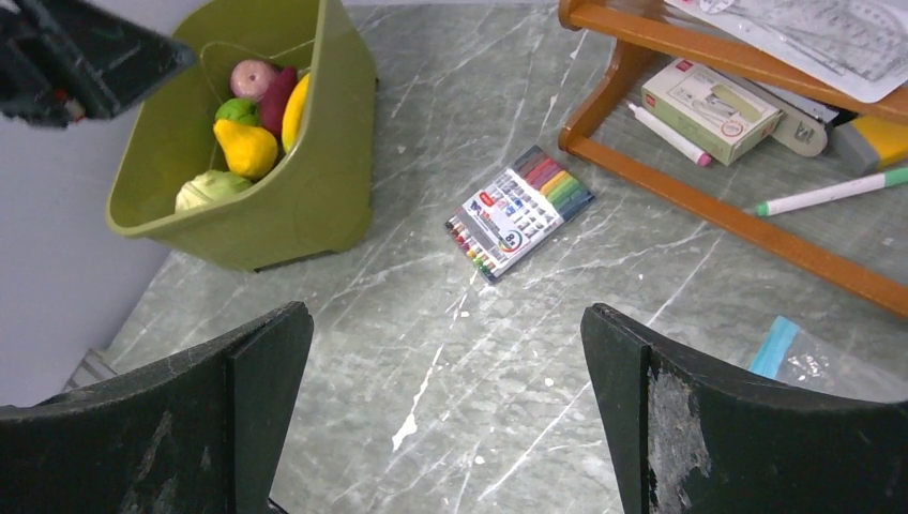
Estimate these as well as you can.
[request] On which side, left or right, of the fingers is the zip-top bag near (x=830, y=365)?
[reply] right
[request] please estimate depth for the zip-top bag near (x=830, y=365)
[reply] around 35.3 cm
